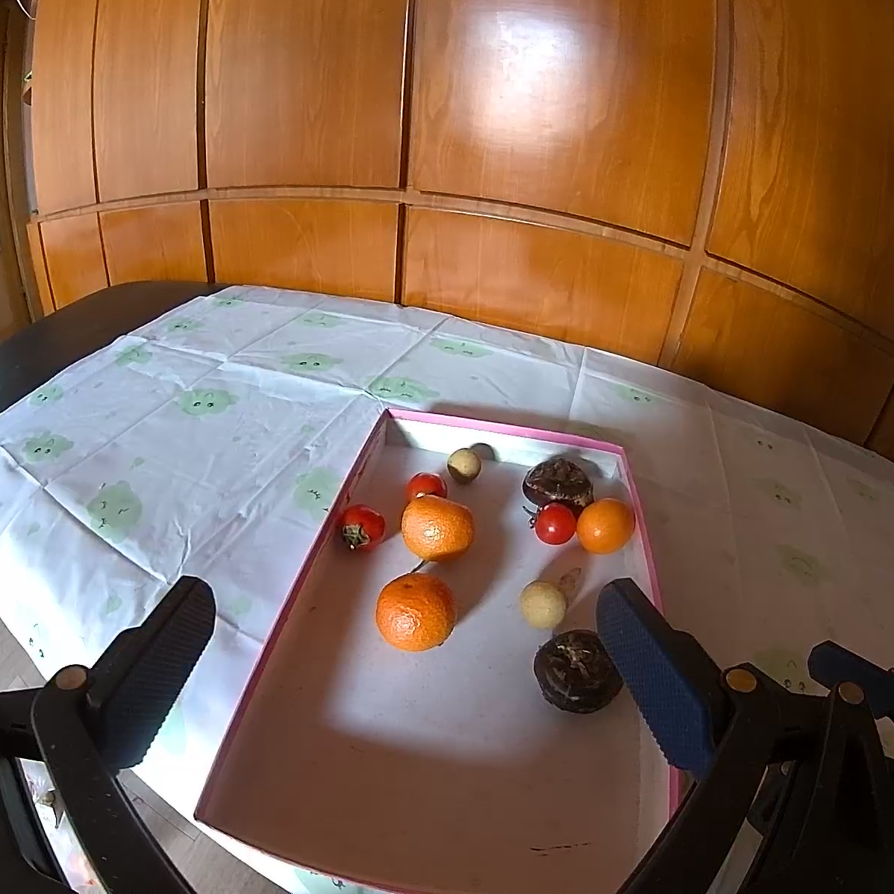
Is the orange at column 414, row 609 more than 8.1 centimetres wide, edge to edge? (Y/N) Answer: N.
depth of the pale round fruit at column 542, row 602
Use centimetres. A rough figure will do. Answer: Approx. 22 centimetres.
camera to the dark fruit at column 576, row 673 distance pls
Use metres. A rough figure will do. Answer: Approx. 0.18 metres.
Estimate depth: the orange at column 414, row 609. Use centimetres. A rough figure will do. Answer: Approx. 20 centimetres.
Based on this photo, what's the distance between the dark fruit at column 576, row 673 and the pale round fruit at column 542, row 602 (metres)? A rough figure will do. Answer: Approx. 0.04 metres.
